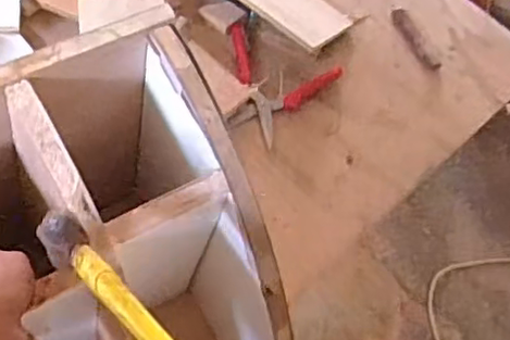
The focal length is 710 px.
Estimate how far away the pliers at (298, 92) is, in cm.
92.5
